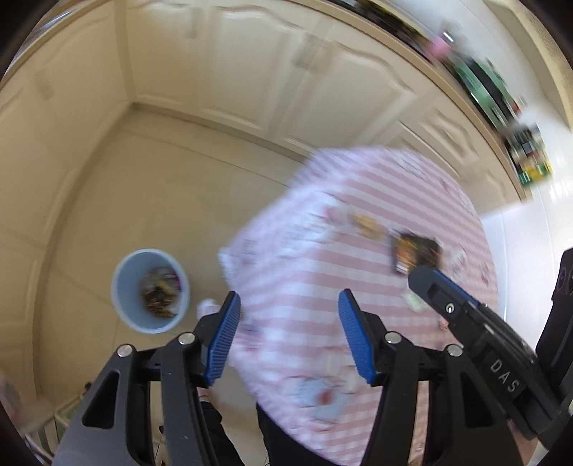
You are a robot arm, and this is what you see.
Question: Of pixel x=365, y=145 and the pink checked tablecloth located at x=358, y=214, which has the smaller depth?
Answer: The pink checked tablecloth located at x=358, y=214.

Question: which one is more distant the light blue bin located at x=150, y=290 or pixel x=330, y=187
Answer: The light blue bin located at x=150, y=290.

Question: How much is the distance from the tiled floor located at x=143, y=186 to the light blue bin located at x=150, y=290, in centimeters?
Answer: Approx. 46.5 centimeters.

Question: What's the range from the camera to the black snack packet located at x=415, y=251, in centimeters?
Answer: Approx. 25.5 centimeters.

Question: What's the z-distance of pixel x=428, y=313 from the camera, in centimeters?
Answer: Approx. 25.4 centimeters.

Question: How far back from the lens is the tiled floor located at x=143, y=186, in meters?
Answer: Approx. 0.808 meters.

